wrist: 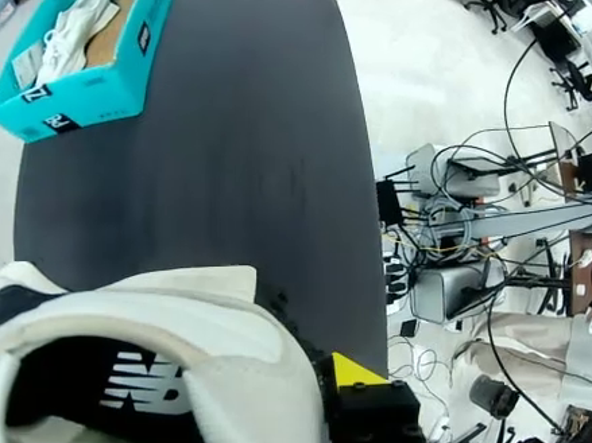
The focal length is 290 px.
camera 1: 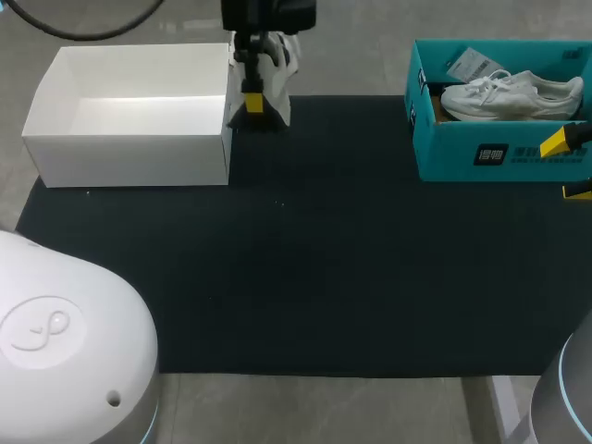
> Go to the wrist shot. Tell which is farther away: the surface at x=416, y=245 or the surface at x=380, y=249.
The surface at x=416, y=245.
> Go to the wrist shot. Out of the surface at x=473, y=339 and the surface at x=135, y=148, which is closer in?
The surface at x=135, y=148.
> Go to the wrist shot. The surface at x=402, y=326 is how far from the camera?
1239 mm.
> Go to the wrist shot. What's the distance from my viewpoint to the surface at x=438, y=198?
1119 mm.
